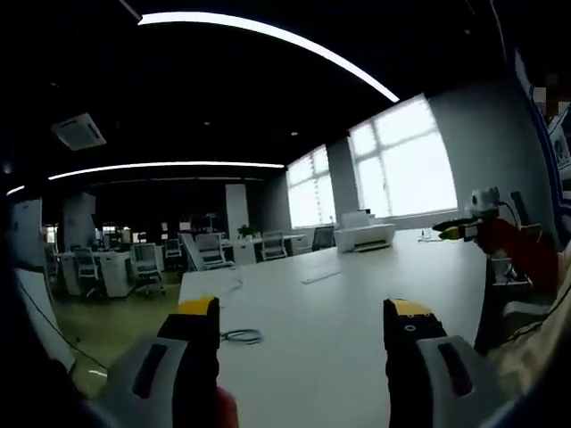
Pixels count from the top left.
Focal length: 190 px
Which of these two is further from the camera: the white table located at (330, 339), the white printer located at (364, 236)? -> white printer
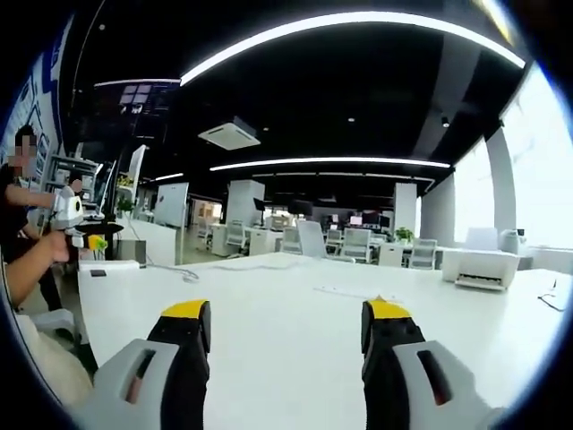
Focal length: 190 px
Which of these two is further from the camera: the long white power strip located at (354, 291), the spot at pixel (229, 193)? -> spot at pixel (229, 193)
